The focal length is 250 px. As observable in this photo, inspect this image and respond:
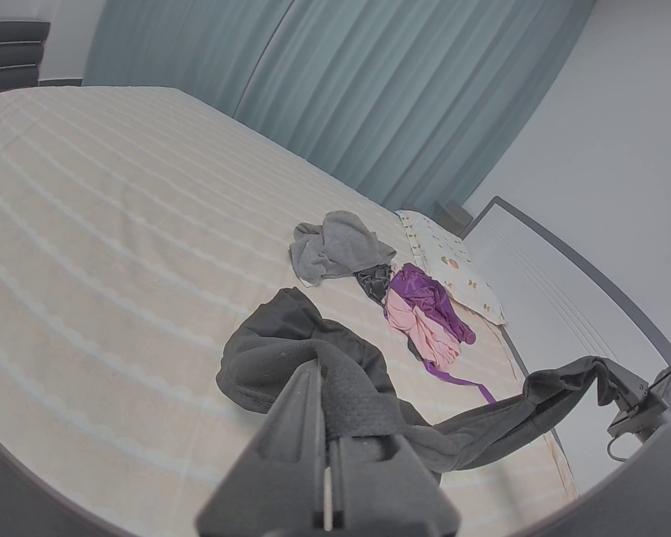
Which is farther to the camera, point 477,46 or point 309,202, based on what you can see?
point 477,46

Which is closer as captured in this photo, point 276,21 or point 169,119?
point 169,119

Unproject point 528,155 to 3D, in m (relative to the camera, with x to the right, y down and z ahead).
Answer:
(1.187, -0.651, 1.173)

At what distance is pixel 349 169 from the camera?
1564 mm

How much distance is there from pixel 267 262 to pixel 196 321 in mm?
202

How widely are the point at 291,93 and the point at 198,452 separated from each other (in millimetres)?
1692

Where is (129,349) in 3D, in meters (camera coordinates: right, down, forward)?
(-0.238, 0.102, 0.230)

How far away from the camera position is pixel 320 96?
130.5 centimetres

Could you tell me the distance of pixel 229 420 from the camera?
251 mm

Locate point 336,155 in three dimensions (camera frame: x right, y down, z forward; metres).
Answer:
(0.012, -0.738, 1.516)

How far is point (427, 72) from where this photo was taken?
1.17m

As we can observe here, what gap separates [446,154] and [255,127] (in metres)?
1.31

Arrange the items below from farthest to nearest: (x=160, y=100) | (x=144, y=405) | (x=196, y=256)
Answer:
(x=160, y=100), (x=196, y=256), (x=144, y=405)

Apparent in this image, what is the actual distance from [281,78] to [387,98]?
68.1 centimetres

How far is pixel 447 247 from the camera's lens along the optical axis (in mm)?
1084

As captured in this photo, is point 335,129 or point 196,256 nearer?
point 196,256

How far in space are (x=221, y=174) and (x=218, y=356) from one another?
531 mm

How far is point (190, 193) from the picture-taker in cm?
49.0

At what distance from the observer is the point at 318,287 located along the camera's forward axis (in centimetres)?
52.5

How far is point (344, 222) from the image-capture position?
572mm

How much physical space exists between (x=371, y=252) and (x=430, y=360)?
29.1 cm

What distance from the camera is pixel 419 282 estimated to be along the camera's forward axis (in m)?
0.59

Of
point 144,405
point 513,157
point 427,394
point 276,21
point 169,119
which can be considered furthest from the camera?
point 513,157
